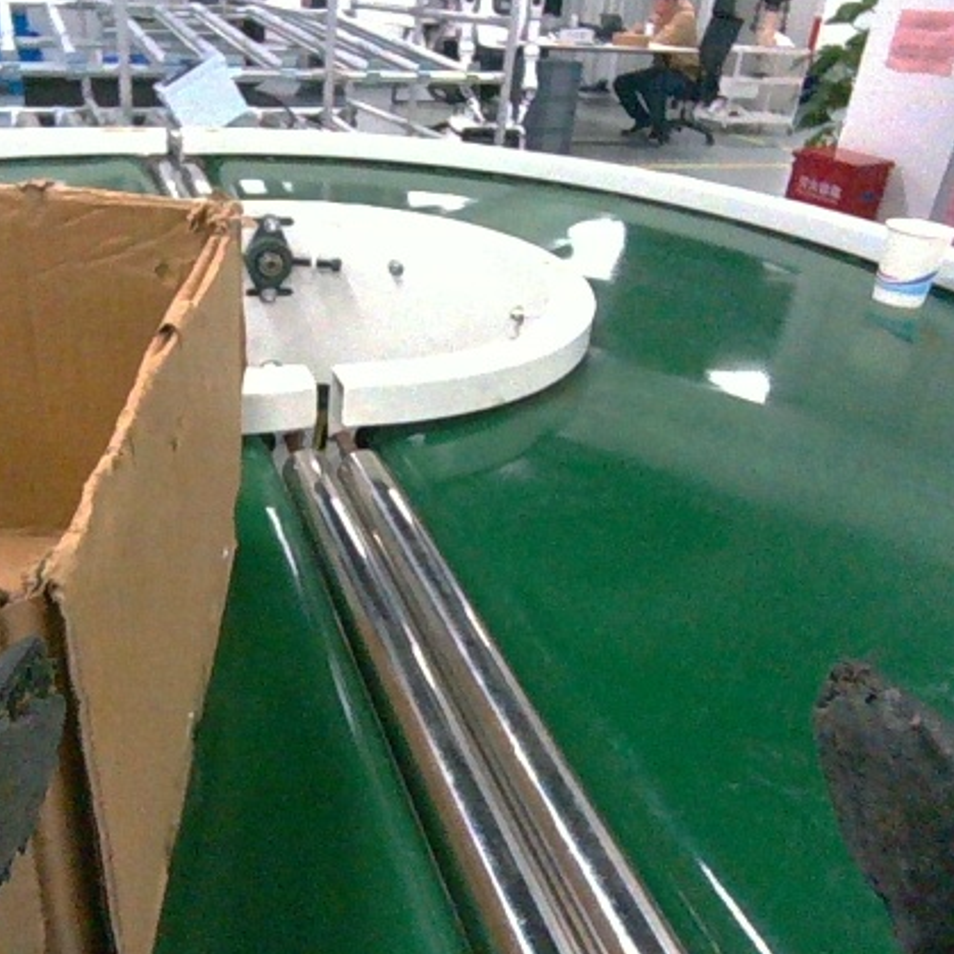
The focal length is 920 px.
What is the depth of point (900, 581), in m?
0.568
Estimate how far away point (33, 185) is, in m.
0.425
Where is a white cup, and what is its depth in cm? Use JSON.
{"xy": [916, 247], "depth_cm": 99.5}
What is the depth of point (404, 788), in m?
0.395
